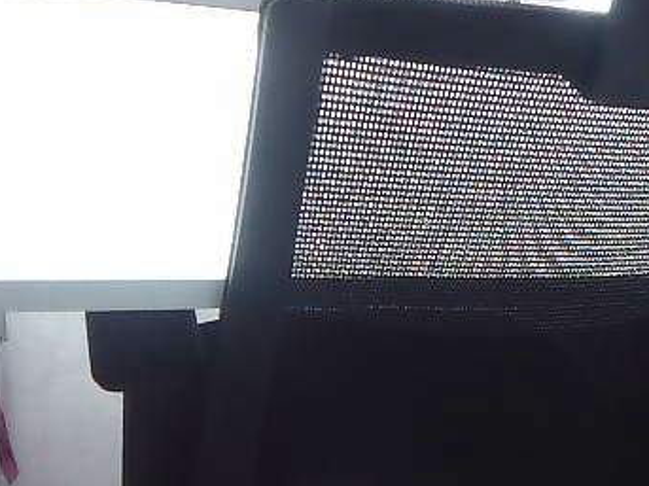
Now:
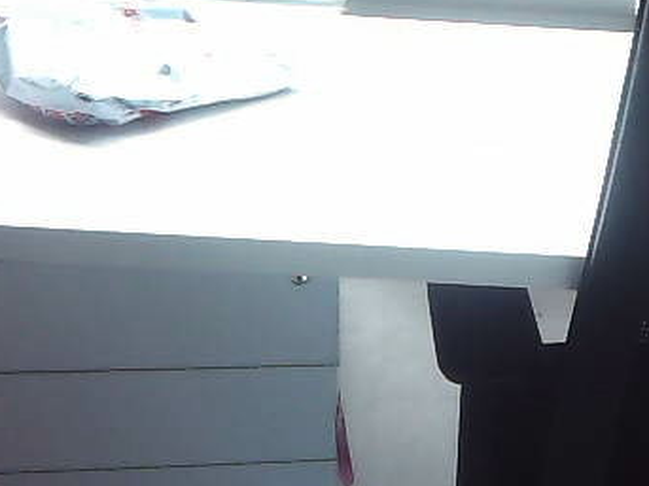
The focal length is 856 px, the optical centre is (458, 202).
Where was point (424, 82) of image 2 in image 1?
[76, 74]
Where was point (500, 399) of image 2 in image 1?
[161, 395]
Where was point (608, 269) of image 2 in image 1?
[245, 287]
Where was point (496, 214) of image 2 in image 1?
[144, 232]
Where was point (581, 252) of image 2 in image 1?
[221, 276]
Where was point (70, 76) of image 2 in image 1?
out of view
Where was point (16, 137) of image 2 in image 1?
out of view
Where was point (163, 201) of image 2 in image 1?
out of view
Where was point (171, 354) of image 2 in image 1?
out of view
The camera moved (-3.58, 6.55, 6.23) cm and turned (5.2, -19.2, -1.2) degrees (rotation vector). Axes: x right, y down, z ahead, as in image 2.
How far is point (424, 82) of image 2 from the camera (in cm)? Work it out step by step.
Same point in image 1: (76, 74)
Lens distortion: small
Corrected for the turn = (76, 74) rotated by (-5.2, 19.2, 1.2) degrees = (389, 156)
Disparity in y = 156 - 82 = 74 px
Pixels from centre = 156 - 202 = -46 px
Depth = (focal length * move down - pixels from centre * move ahead) / disparity = (856 * 6.55 - (-46) * 6.23) / 74 = (5606.8 - (-286.58)) / 74 = 5893.38 / 74 = 79.6 cm
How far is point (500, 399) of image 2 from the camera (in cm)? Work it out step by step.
Same point in image 1: (161, 395)
Lens distortion: small
Corrected for the turn = (161, 395) rotated by (-5.2, 19.2, 1.2) degrees = (451, 462)
Disparity in y = 462 - 399 = 63 px
Pixels from centre = 462 - 202 = 260 px
Depth = (focal length * move down - pixels from centre * move ahead) / disparity = (856 * 6.55 - 260 * 6.23) / 63 = (5606.8 - 1619.8) / 63 = 3987 / 63 = 63.3 cm
